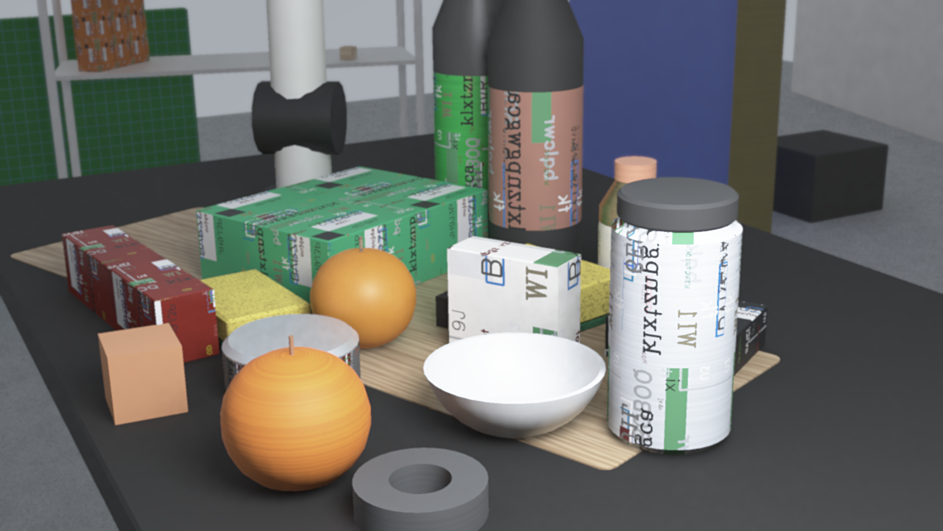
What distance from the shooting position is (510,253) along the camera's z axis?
0.768 metres

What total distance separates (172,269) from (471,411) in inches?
11.26

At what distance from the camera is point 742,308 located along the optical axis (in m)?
0.795

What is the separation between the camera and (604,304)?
847 mm

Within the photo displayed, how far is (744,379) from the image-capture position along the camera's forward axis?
2.478ft

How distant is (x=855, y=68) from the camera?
203.98 inches

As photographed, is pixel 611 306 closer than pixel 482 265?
Yes

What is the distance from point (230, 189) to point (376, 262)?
0.502 meters

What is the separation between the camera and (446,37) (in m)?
0.990

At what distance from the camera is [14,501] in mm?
2019

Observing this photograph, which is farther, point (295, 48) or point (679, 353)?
point (295, 48)

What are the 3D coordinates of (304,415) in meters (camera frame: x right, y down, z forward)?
(-0.083, 0.075, 0.590)

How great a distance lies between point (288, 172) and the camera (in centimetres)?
106.9

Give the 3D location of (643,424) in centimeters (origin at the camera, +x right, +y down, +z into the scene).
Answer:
(9.4, 8.7, 65.1)

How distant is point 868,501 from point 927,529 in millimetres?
34

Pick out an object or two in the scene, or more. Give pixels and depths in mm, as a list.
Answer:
- cube (143, 373): 705 mm

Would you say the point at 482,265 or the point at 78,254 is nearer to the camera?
the point at 482,265

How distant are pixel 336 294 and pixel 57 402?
20.1cm
